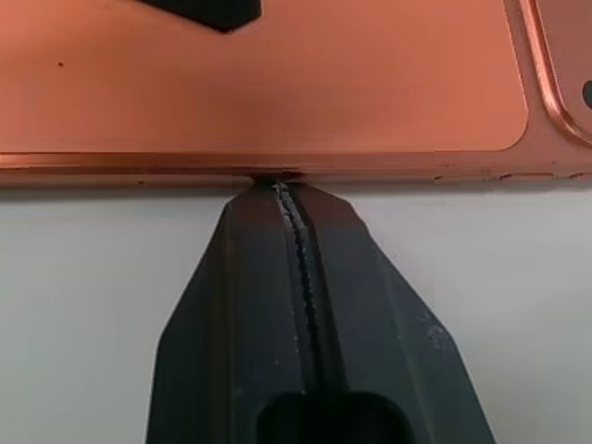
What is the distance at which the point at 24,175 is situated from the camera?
8.2 centimetres

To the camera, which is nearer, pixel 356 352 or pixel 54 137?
pixel 356 352

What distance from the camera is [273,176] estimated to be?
0.094 metres

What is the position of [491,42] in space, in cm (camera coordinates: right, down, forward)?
(3.5, -3.3, 11.4)

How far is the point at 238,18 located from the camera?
0.086m

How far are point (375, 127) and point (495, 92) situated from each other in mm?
27

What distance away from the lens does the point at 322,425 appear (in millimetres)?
61

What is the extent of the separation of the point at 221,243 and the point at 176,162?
0.059 ft

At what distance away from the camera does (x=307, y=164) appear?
9.4 centimetres

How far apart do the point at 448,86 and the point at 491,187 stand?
2.6 cm

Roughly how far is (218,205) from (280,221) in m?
0.022

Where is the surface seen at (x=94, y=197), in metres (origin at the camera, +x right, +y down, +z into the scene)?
(-0.031, -0.004, 0.093)

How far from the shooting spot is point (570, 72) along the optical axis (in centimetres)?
12.0

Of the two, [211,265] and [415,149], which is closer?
[211,265]

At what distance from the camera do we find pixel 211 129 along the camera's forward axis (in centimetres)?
8.9

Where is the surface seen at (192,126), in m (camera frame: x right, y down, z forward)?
(-0.015, -0.014, 0.088)

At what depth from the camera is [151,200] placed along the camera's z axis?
9.5 cm

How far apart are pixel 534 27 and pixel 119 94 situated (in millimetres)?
79

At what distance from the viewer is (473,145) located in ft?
0.354

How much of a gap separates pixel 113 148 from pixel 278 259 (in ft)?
0.100
